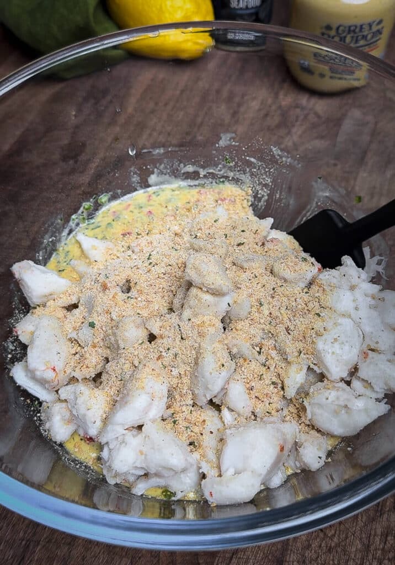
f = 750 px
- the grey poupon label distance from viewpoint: 54.5 cm.
